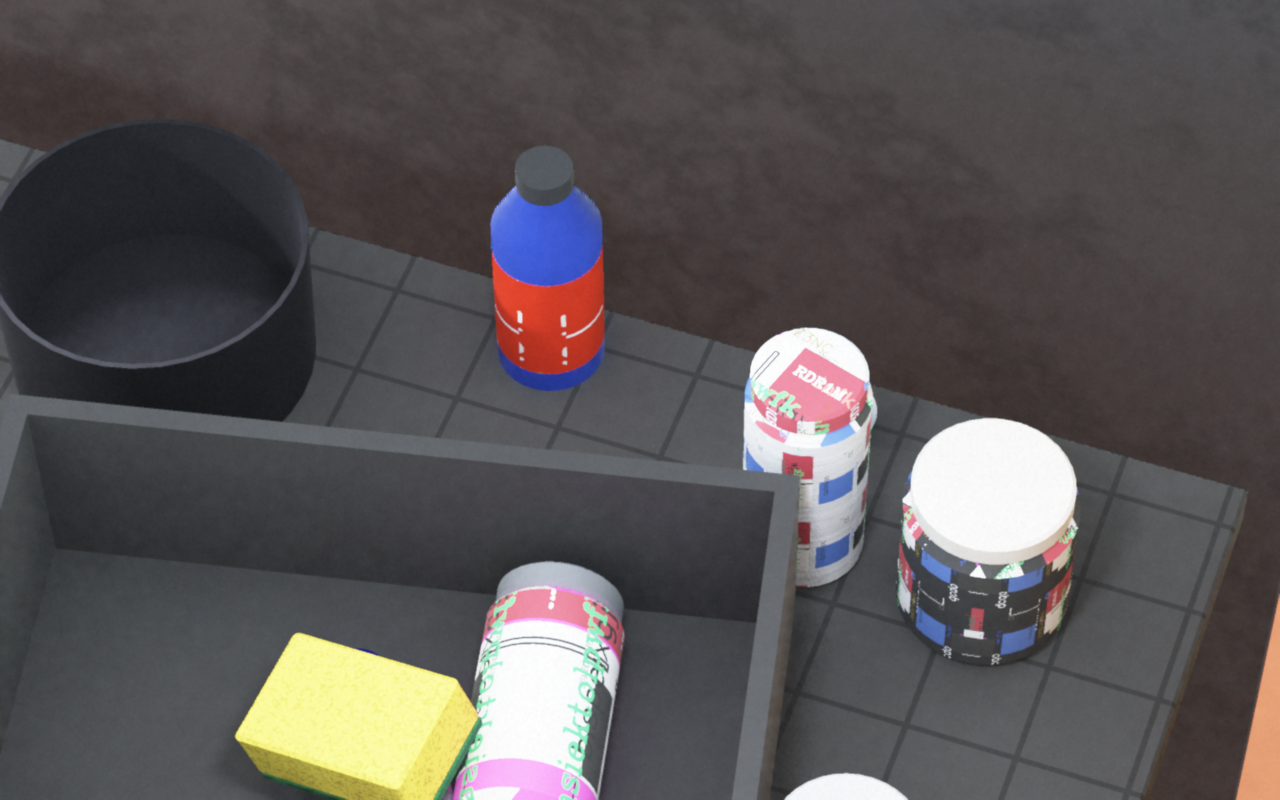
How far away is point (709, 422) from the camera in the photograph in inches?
85.41

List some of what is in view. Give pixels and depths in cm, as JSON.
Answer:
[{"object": "bottle", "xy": [548, 275], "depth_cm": 210.4}, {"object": "jar", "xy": [545, 686], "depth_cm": 198.1}]

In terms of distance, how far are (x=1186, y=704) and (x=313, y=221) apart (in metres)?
0.650

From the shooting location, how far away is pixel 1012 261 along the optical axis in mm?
2356

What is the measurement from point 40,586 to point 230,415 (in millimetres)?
135

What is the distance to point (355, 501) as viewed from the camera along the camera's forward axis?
2048 mm

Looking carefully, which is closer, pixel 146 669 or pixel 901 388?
pixel 146 669

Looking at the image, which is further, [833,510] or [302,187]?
[302,187]

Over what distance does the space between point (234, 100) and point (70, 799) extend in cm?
61.3

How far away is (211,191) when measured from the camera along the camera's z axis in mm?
2212

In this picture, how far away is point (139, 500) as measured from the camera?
2.073 meters

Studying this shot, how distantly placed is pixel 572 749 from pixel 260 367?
0.292 m

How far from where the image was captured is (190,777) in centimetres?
203.3

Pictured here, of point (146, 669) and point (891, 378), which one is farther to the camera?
point (891, 378)

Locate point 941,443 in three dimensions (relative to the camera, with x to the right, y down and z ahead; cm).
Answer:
(15.2, 2.2, 203.1)

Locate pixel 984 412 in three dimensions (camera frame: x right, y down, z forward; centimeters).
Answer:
(21.1, 0.8, 247.7)

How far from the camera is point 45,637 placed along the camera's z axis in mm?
2085

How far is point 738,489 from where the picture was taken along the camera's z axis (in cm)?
199.6
